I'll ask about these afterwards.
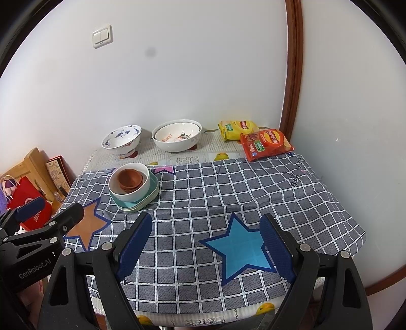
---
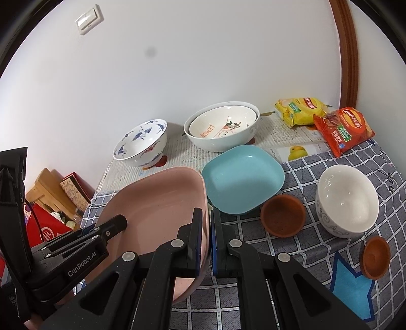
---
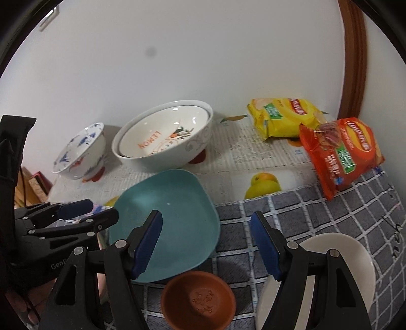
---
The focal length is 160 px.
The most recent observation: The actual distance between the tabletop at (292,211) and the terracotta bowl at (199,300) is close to 15 centimetres.
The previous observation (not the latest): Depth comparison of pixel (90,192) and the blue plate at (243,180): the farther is pixel (90,192).
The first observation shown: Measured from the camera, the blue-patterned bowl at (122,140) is 63 centimetres away.
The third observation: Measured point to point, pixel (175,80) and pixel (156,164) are 22 centimetres apart.
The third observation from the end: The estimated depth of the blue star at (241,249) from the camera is 31 centimetres.
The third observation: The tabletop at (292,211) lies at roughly 18 centimetres from the camera.
